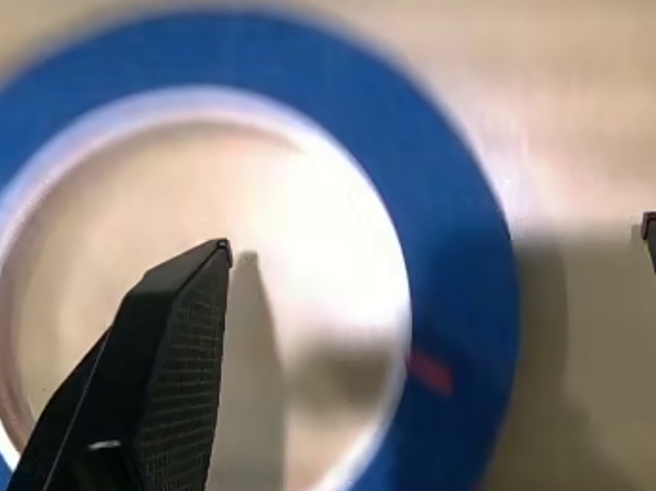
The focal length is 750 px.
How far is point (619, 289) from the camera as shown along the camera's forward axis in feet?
0.478

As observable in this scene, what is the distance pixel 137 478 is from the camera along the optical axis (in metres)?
0.086

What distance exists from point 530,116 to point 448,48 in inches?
0.87

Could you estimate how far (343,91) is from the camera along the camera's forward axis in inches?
6.03

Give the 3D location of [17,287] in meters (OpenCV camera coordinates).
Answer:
(-0.066, 0.009, 0.167)

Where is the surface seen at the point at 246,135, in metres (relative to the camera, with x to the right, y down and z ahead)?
(-0.017, -0.024, 0.161)

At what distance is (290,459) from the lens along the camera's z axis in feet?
0.511

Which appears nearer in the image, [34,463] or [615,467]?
[34,463]

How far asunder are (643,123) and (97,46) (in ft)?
0.380

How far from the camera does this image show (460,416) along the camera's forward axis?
146mm

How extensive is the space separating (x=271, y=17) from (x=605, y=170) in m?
0.076

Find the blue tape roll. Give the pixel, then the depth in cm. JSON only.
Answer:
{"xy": [437, 465], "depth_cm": 14.6}

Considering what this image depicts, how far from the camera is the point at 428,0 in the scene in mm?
153

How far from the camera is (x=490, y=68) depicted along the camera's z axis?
151 mm

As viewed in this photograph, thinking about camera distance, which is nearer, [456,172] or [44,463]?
[44,463]

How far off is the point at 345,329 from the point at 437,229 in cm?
2.8

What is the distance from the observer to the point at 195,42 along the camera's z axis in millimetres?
158
